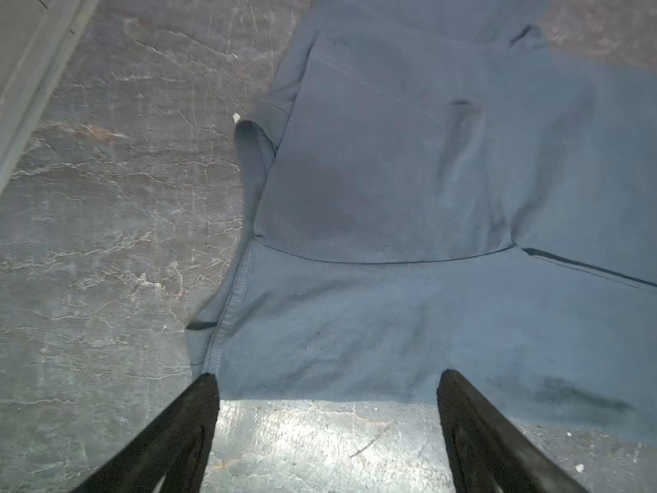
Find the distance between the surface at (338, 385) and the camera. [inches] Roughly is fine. 9
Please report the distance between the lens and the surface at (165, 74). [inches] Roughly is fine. 9
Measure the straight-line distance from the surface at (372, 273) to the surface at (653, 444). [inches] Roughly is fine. 12
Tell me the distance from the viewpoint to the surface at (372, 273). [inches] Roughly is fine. 10
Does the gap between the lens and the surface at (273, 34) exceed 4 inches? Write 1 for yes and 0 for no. 1
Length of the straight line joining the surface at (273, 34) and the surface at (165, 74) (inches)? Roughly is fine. 4
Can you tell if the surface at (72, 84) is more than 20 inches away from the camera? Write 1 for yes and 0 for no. 0
